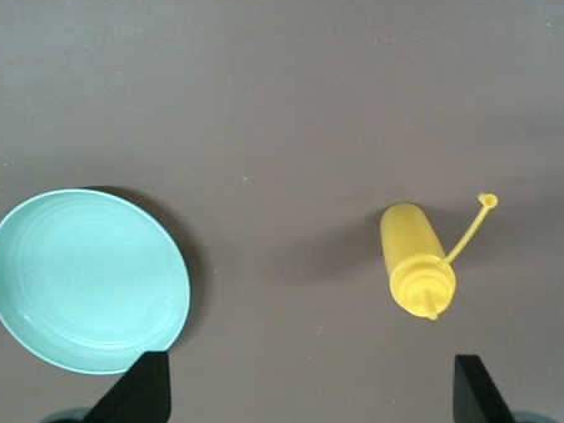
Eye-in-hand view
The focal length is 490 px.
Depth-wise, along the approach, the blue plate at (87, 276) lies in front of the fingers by 12.7 inches.
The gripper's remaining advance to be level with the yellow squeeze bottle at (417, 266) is 7.0 inches.
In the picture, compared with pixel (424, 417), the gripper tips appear higher.
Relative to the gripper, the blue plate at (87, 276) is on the left.
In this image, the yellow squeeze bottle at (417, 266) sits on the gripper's right.
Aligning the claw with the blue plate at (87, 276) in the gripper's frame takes 9.9 inches to the left and 2.7 inches down.
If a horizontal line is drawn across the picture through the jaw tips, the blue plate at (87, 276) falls above it.
